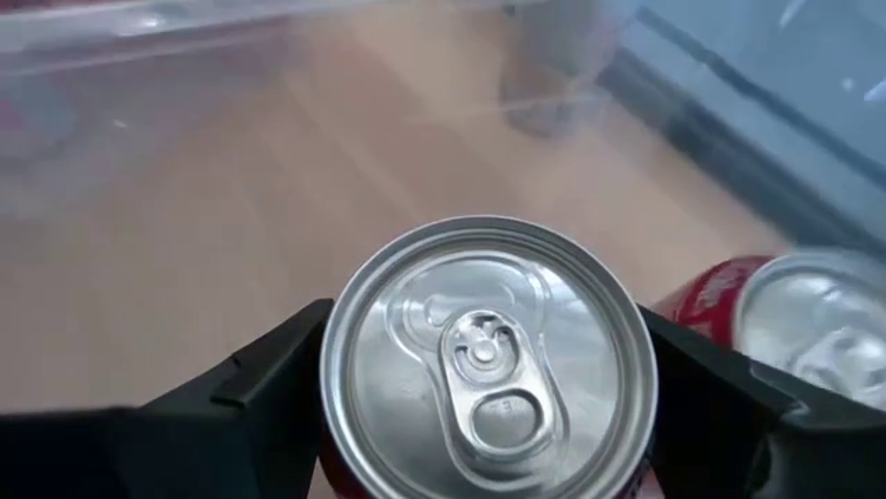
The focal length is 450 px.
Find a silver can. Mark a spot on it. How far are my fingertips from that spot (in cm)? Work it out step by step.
Where the fingertips would meet: at (487, 327), depth ≈ 10.9 cm
Silver can: at (490, 374), depth ≈ 7.9 cm
Forward = object depth − fingertip depth = 7.9 − 10.9 = -3.0 cm
Right of the fingertips ≈ -0.2 cm
Down from the fingertips ≈ 0.3 cm
Distance = √(forward² + right² + down²) = √((-3.0)² + (-0.2)² + 0.3²) = 3.0 cm
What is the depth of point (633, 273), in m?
0.242
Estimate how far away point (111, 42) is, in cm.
29.6
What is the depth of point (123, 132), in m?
0.267
